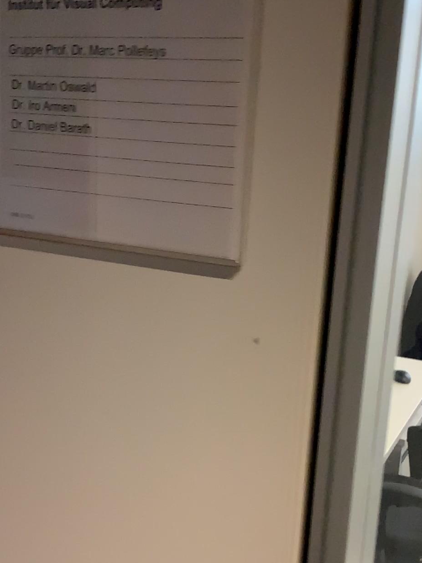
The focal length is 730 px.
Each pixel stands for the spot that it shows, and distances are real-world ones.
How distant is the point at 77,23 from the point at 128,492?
32cm

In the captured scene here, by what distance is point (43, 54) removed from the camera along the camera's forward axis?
0.51 m

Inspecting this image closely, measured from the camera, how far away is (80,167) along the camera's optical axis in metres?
0.51

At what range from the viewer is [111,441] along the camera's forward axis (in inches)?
20.3

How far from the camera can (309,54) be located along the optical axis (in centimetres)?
42

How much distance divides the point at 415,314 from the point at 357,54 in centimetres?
160

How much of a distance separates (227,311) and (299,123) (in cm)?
12

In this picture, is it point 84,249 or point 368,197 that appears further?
point 84,249

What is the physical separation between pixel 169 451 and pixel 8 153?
0.77 ft

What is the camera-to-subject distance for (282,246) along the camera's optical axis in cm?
44

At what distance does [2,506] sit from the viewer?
1.89 ft

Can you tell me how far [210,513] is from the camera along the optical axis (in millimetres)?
486

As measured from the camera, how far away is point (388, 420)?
1025 millimetres

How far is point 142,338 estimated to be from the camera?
492mm

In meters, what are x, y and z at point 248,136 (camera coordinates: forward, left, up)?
(0.44, -0.02, 0.09)

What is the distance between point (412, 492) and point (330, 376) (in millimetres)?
1744

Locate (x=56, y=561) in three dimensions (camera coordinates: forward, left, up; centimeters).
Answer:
(56, 12, -21)

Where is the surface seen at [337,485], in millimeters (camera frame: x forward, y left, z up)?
(451, -79, -128)

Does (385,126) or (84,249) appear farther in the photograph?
(84,249)

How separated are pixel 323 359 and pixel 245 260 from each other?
78 mm
